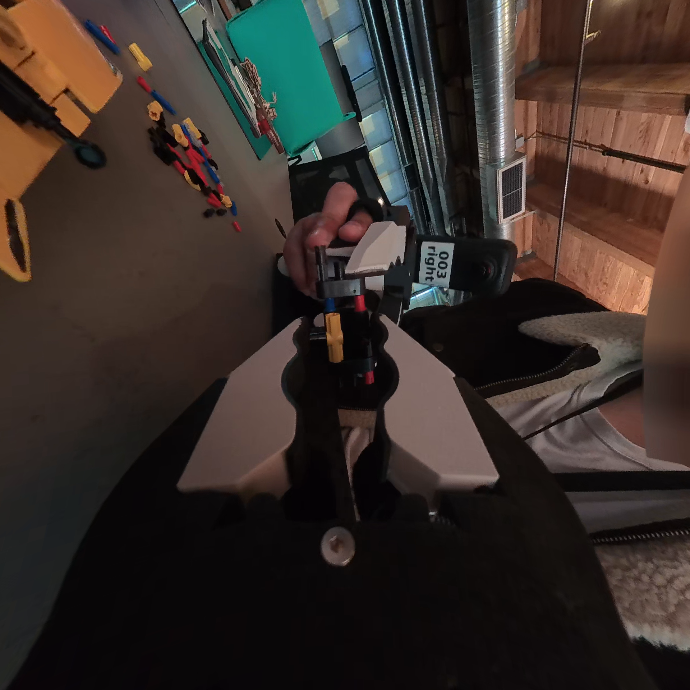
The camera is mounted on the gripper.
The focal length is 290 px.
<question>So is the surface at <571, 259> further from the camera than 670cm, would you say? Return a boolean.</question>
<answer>false</answer>
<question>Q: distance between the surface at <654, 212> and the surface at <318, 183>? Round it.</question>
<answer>about 343cm</answer>
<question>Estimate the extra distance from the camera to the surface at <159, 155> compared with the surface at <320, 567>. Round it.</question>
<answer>about 16cm</answer>
